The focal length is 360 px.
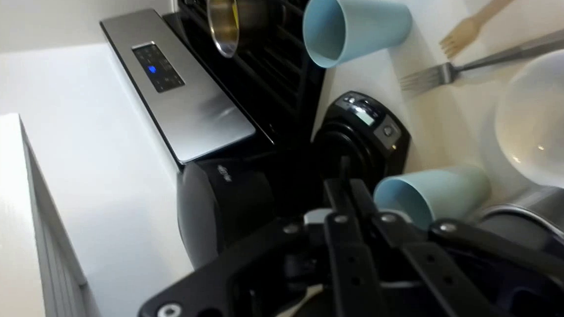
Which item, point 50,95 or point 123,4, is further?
point 123,4

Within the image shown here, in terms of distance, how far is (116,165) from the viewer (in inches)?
37.69

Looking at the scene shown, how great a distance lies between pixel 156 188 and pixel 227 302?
889mm

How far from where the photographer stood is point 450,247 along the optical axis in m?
0.114

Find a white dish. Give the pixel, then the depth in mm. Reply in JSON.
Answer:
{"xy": [528, 124], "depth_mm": 378}

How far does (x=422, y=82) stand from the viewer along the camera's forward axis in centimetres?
49.7

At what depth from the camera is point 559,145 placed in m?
0.360

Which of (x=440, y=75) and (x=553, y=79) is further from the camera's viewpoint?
(x=440, y=75)

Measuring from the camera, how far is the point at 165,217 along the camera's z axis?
0.869m

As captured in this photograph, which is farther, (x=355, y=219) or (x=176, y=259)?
(x=176, y=259)

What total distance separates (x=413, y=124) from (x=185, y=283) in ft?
1.631

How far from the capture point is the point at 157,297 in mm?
89

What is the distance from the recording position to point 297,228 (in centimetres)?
12.0

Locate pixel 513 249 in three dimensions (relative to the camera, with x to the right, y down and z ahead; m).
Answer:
(0.069, 0.027, 0.109)

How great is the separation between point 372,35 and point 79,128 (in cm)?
90.1

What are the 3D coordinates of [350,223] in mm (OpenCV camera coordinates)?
(23, 22, 123)

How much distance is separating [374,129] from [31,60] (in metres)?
1.229

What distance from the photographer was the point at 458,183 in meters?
0.406

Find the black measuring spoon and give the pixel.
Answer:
(345, 165)
